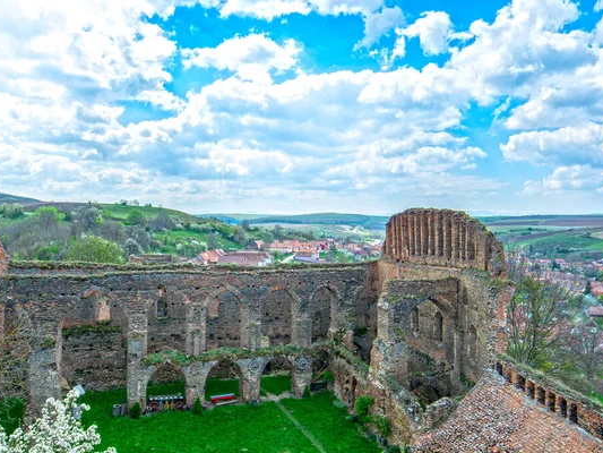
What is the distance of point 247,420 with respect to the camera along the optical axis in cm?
2448

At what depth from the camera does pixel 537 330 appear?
32.8 meters

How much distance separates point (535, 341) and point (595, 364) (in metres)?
14.0

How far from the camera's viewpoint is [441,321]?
29.5 meters

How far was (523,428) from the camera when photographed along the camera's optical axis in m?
15.3

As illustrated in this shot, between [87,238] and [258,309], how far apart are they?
34575mm

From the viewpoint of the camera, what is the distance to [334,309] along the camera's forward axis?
31.4 metres

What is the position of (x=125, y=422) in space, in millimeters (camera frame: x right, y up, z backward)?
(-9225, -10264, -23645)

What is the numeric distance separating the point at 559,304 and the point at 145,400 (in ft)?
97.9

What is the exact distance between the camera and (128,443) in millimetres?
21532

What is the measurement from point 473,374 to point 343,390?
7.31 meters

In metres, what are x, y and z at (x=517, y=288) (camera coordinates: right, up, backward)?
(15.40, -4.41, -33.11)

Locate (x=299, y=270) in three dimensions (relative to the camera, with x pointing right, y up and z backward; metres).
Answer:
(-0.16, -2.88, -30.10)

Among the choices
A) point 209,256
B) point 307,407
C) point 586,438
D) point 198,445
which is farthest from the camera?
point 209,256

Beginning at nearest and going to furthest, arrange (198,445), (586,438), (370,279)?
(586,438)
(198,445)
(370,279)

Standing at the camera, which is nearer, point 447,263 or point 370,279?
point 447,263

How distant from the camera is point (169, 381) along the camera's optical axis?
29.3 meters

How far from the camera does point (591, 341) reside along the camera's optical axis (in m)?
44.2

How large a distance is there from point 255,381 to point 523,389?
48.7ft

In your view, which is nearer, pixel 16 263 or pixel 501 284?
pixel 501 284

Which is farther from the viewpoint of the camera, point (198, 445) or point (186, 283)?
point (186, 283)

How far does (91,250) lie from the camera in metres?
51.0

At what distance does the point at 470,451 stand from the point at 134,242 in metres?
67.4
